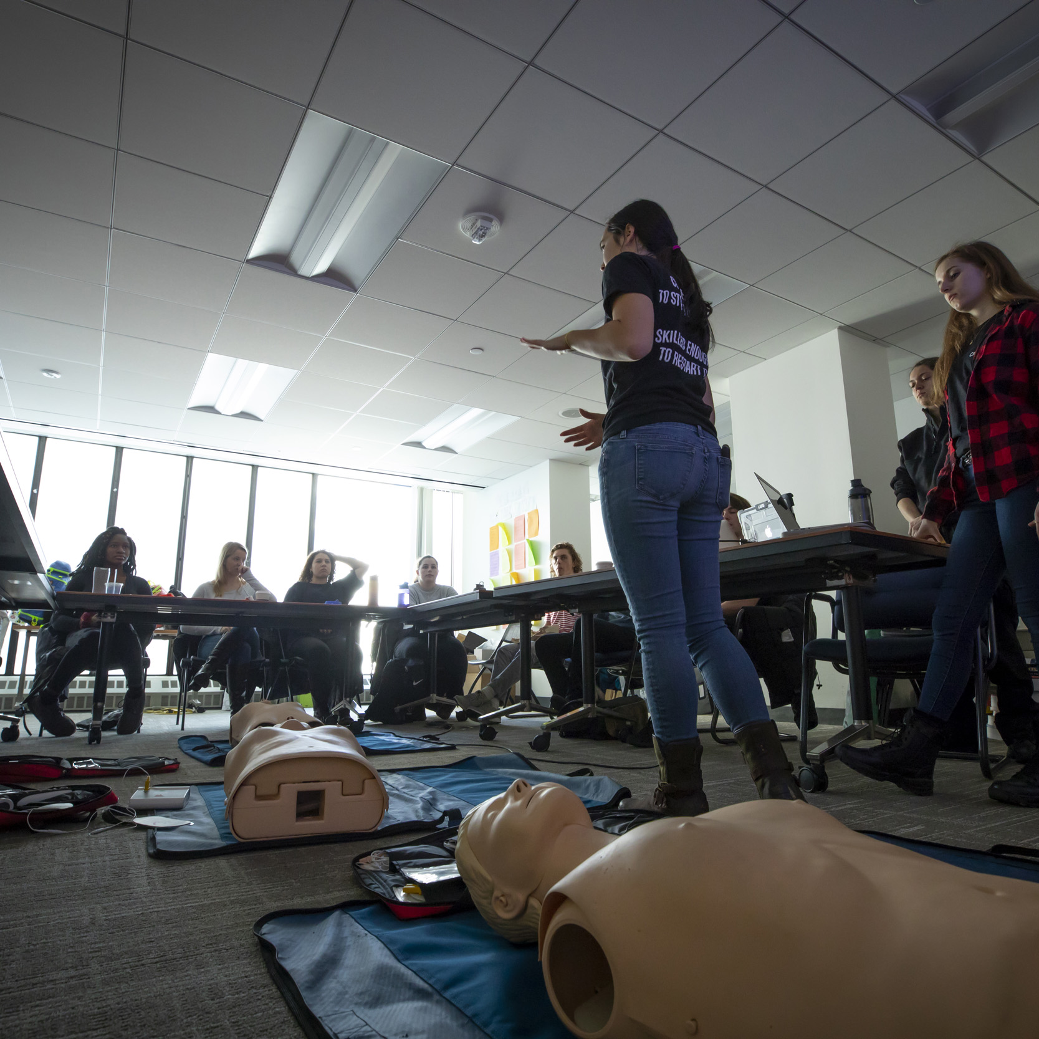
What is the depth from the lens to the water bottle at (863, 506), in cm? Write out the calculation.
Opposite edges: (858, 478), (862, 524)
Real span parallel to the image plane ≈ 15.8 cm
Span in pixels = √((862 - 858)² + (524 - 478)²) = 46 px
Focal length ≈ 710 px
Distance from the camera = focal length · real span / span in pixels = 710 · 15.8 / 46 = 243.9 cm
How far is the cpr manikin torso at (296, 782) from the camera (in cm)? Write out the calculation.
Opposite edges: (223, 783), (383, 783)
Real span parallel to the image plane ≈ 27.1 cm
Span in pixels = 383 - 223 = 160 px
Distance from the camera = focal length · real span / span in pixels = 710 · 27.1 / 160 = 120.3 cm
